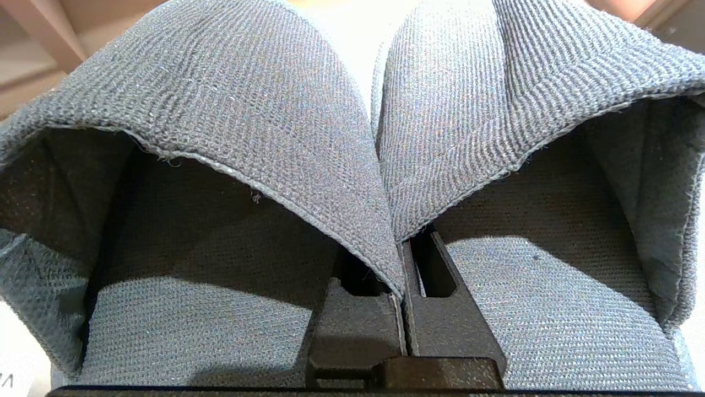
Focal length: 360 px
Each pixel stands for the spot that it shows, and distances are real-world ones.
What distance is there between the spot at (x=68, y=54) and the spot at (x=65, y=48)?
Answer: The Euclidean distance from the spot at (x=68, y=54) to the spot at (x=65, y=48) measures 0.6 inches.
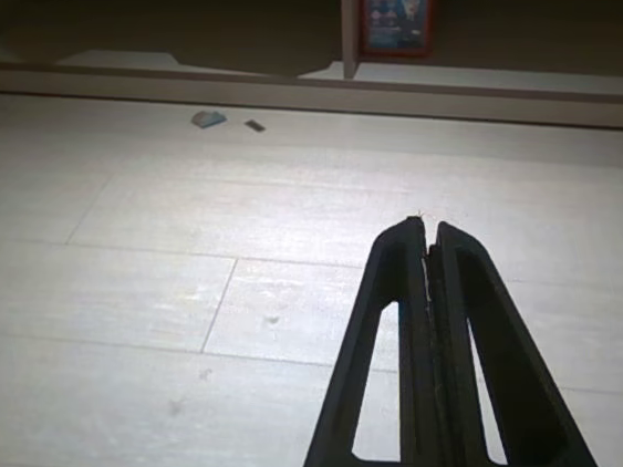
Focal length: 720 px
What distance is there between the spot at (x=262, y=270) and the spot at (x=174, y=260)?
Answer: The Euclidean distance from the spot at (x=262, y=270) to the spot at (x=174, y=260) measures 5.6 inches.
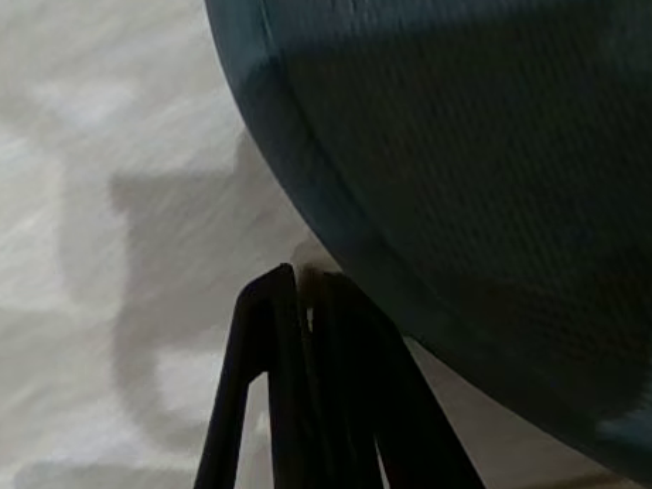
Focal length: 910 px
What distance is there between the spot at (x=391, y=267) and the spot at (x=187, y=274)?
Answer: The Euclidean distance from the spot at (x=391, y=267) to the spot at (x=187, y=274) measures 1.0 inches.
